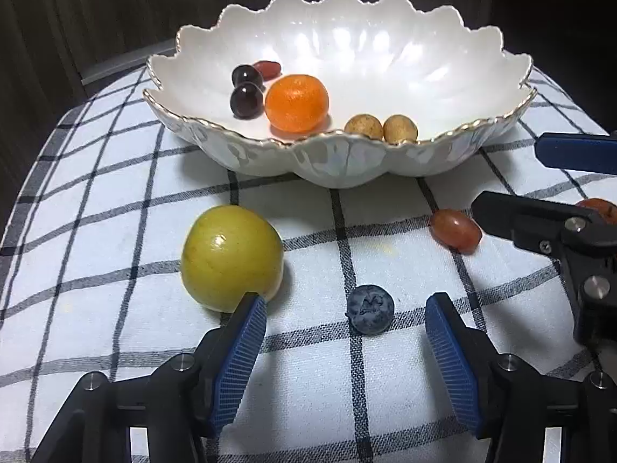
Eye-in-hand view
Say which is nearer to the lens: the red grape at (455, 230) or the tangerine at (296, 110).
the red grape
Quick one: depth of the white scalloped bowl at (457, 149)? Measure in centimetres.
15.0 cm
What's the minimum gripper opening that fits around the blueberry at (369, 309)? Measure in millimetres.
21 mm
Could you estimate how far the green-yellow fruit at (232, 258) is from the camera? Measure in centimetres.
12.3 cm
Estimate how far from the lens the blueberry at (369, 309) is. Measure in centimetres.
13.7 cm
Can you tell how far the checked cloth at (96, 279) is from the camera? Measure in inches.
6.0 in
